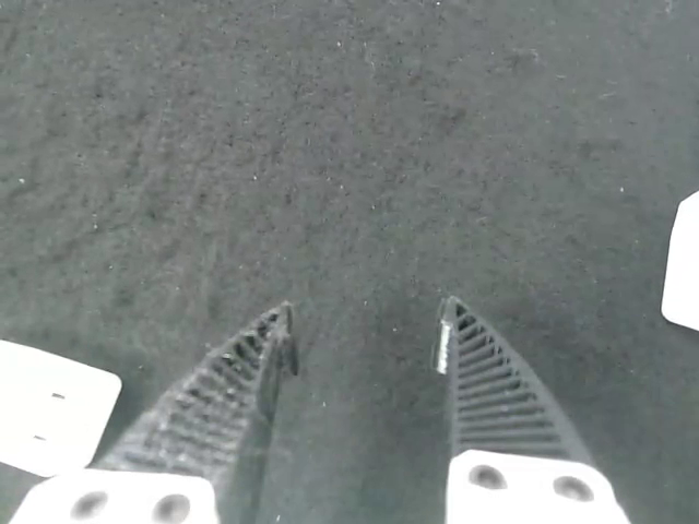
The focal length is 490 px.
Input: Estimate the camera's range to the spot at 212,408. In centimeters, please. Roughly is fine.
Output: The depth is 9 centimeters.
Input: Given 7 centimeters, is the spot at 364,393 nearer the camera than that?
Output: No.
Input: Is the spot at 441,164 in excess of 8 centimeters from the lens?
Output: Yes.
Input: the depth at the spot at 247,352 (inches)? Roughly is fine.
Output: Close to 4 inches.
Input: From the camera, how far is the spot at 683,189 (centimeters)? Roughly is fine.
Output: The camera is 19 centimeters from the spot at 683,189.
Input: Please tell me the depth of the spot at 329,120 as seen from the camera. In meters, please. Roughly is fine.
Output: 0.19 meters from the camera.
